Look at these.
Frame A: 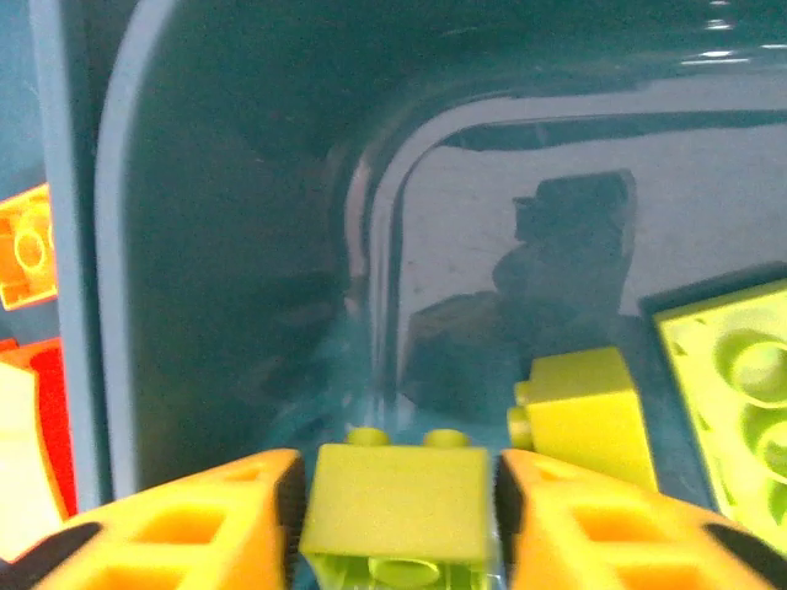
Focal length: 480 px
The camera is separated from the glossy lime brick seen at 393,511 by 8 centimeters.
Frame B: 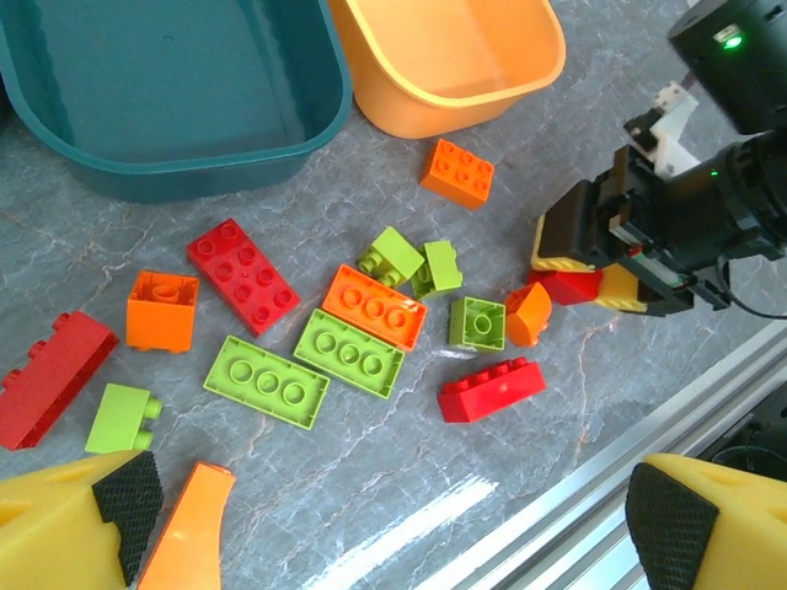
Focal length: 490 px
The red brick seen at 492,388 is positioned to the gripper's right.
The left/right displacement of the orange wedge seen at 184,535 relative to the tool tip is 10 centimeters left.
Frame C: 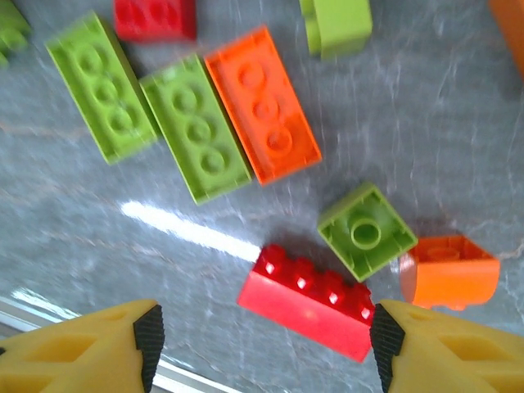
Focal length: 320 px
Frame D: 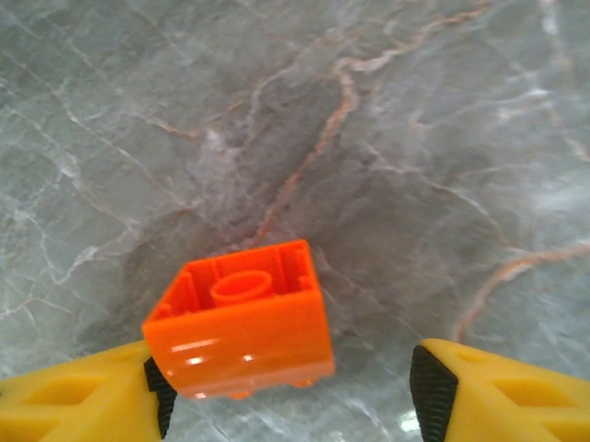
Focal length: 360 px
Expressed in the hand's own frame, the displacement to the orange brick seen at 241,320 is 1 centimeter left, 3 centimeters up and 2 centimeters back.
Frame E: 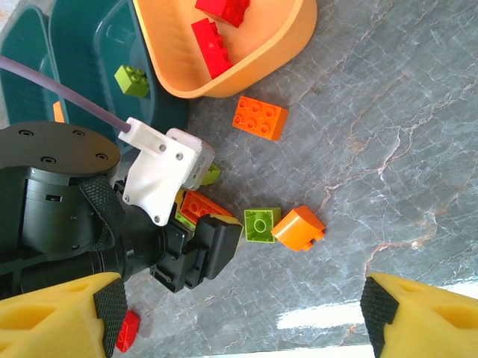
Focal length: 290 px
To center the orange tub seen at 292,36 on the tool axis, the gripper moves 4 centimeters right and 7 centimeters up.
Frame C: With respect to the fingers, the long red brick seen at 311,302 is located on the right.
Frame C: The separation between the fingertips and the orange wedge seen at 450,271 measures 8 centimeters.
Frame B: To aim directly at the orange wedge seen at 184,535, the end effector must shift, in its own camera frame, down.
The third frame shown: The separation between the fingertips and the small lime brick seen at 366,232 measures 7 centimeters.
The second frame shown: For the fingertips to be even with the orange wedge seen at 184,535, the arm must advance 8 centimeters.
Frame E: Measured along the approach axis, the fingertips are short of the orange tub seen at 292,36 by 18 centimeters.
